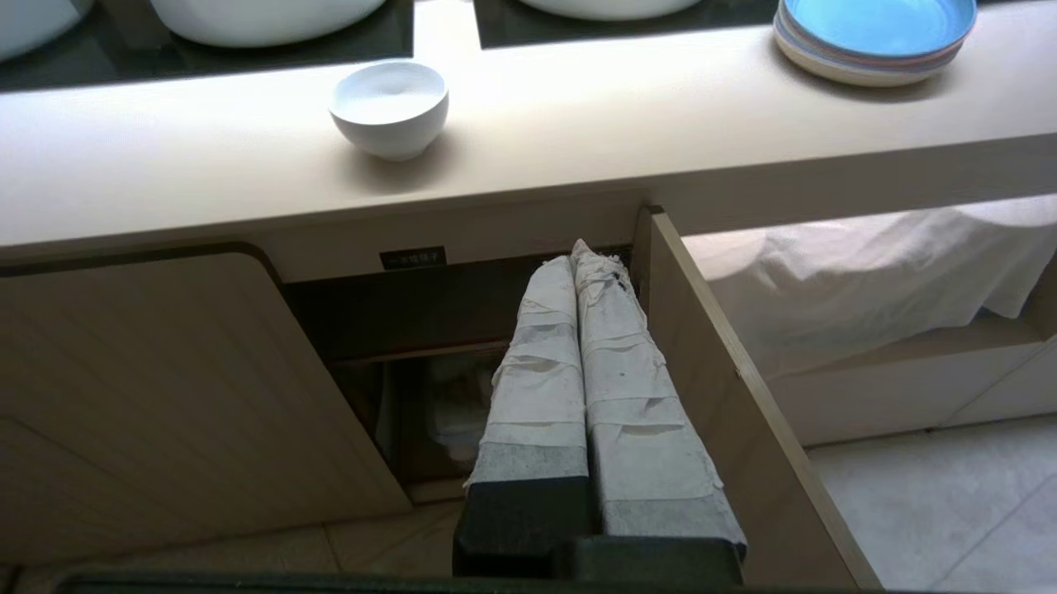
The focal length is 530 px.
<question>Which one is more distant from the lens: the open cabinet or the dish? Tell me briefly.</question>
<answer>It would be the open cabinet.</answer>
<question>How wide is the dish, so I know how far to open the claw in millimeters? Tell me briefly.</question>
<answer>Something like 111 mm.</answer>
<question>I want to know how far the open cabinet is from the cream counter. In millimeters, please. Tell me briefly.</question>
<answer>Looks like 455 mm.</answer>
<question>Work out how far the cream counter is from the camera's viewpoint. In millimeters, please. Tell me briefly.</question>
<answer>About 536 mm from the camera.</answer>
